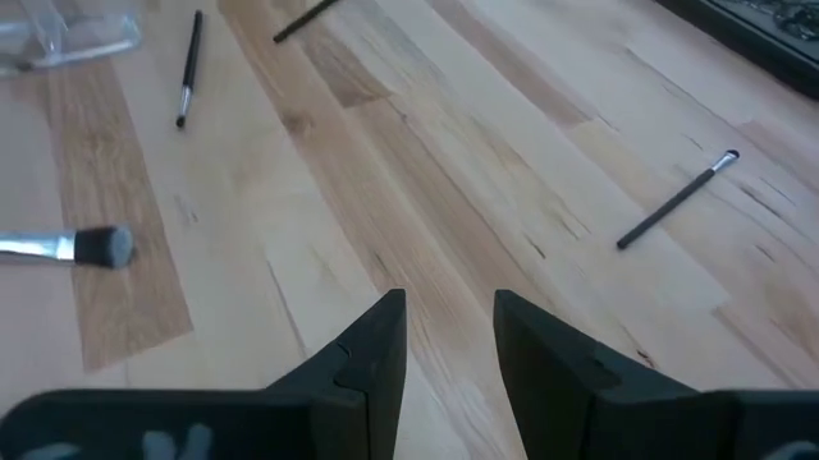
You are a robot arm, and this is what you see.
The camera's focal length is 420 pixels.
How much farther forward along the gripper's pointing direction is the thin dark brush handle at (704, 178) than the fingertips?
17.8 cm ahead.
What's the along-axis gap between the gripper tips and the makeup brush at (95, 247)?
About 9.4 cm.
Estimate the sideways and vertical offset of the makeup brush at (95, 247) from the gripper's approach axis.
Move the gripper 16.8 cm left and 2.4 cm down.
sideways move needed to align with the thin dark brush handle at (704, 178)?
Should be 18.8 cm right.
